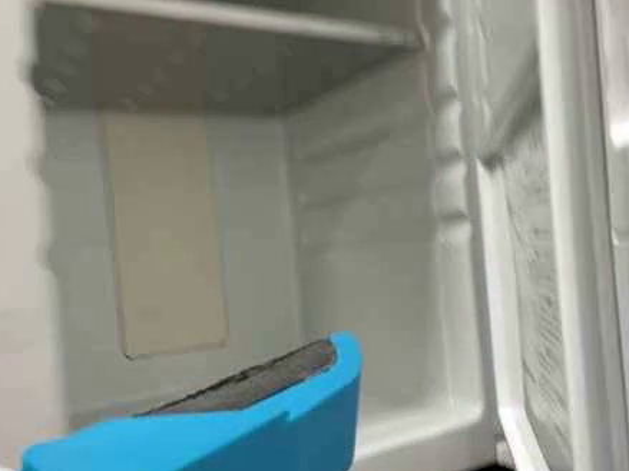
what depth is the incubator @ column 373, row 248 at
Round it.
~56 cm

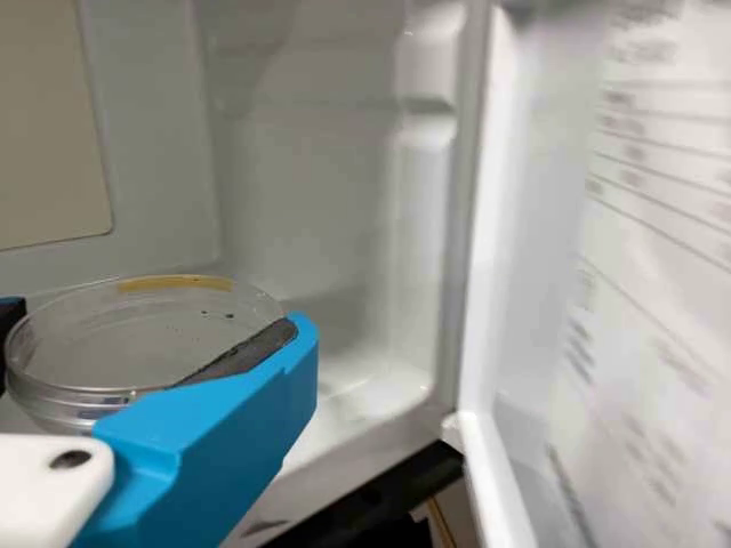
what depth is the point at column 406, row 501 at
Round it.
~28 cm

